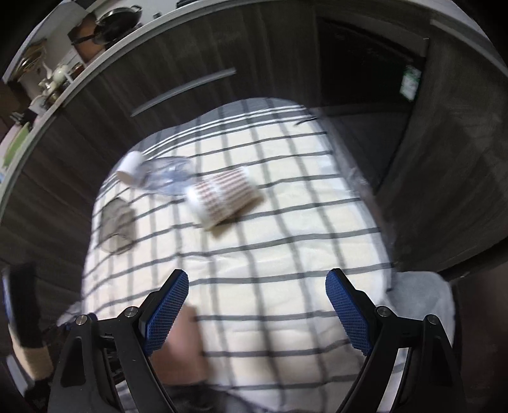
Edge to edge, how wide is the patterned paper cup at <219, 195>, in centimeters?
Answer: About 6.1 cm.
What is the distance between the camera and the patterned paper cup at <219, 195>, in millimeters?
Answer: About 251 mm.
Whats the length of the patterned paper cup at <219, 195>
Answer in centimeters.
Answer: About 9.1 cm.
